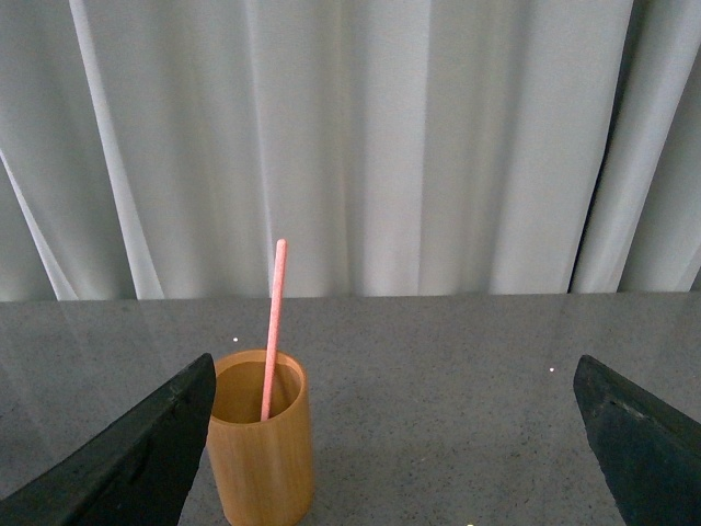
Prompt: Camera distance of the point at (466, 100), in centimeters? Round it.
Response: Approximately 52 cm.

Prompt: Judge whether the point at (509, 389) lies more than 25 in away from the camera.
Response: No.

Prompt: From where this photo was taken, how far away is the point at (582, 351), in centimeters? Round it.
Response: Approximately 54 cm.

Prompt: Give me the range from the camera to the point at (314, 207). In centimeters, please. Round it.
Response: Approximately 59 cm.

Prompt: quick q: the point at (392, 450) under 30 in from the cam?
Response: Yes.

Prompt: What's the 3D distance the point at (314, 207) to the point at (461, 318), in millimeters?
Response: Approximately 254 mm.

